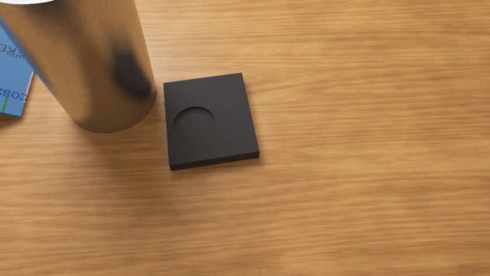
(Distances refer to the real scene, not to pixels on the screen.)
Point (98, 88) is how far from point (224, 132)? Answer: 13 centimetres
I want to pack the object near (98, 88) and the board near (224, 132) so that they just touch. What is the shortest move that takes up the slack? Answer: 1 centimetre
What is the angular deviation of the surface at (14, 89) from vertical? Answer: 59 degrees
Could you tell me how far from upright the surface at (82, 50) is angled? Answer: 1 degree
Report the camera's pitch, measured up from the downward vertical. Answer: 33 degrees
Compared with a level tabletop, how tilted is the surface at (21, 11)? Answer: 90 degrees
